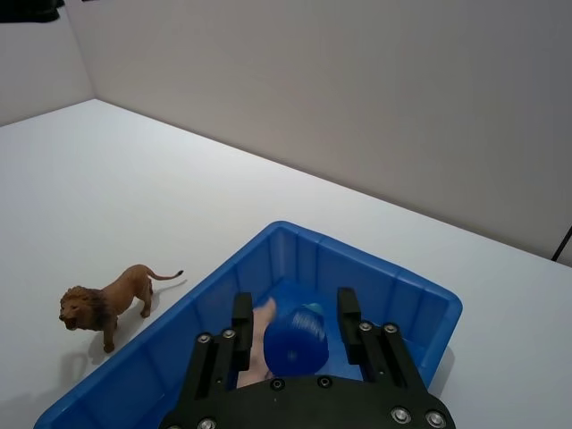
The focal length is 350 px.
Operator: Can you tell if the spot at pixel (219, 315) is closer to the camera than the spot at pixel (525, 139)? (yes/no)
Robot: yes
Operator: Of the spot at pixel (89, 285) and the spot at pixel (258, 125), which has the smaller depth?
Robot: the spot at pixel (89, 285)
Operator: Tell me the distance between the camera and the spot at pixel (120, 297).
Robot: 0.307 m
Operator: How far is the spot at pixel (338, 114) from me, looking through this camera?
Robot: 0.470 m
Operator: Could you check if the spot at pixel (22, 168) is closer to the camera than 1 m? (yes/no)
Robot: yes
